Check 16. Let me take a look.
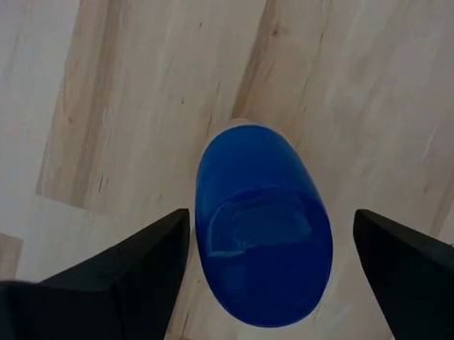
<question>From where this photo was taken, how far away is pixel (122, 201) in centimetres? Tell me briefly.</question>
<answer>18.0 centimeters, roughly.</answer>
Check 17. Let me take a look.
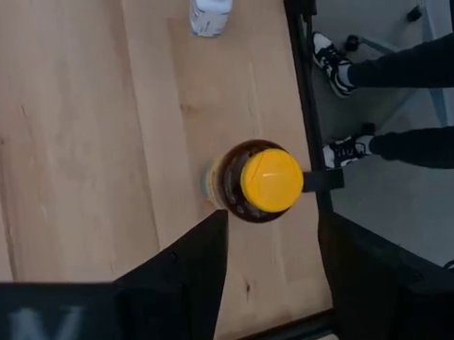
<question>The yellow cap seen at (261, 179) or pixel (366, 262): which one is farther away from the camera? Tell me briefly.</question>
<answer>Farther: the yellow cap seen at (261, 179)</answer>
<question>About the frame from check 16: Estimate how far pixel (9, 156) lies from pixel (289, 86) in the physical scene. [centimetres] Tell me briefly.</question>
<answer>Best guess: 16.1 centimeters.</answer>
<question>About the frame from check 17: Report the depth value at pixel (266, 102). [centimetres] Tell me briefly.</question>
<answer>Pixel (266, 102) sits about 37.7 centimeters away.</answer>
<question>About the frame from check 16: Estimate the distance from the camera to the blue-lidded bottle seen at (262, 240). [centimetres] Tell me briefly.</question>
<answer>Depth: 8.2 centimeters.</answer>
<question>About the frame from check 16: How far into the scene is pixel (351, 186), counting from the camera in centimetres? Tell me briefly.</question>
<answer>17.1 centimeters or so.</answer>
